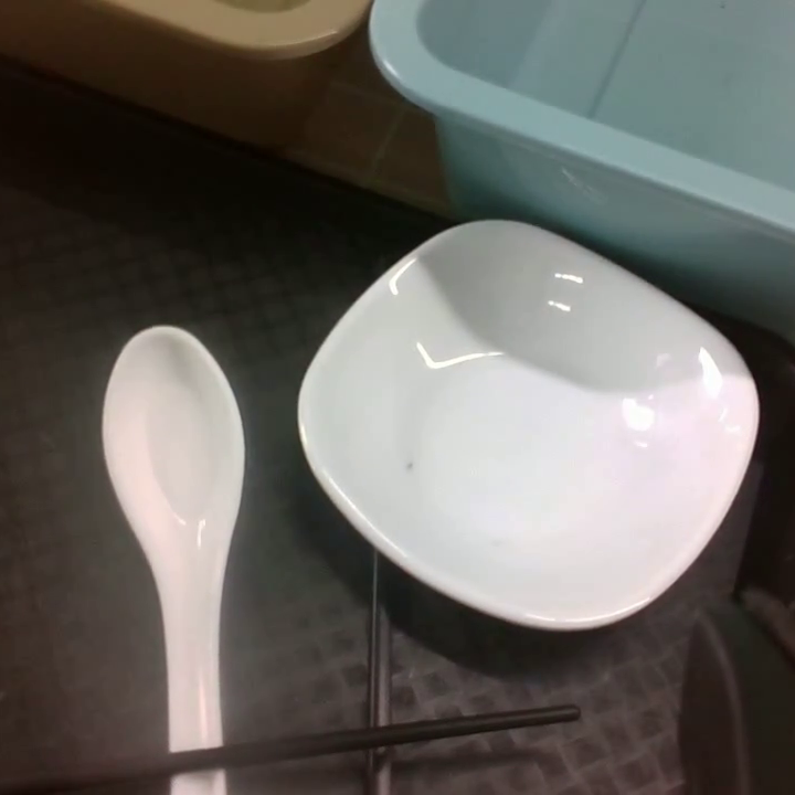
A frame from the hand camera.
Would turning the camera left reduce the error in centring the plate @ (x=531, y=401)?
no
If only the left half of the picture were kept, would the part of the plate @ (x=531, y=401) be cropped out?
yes
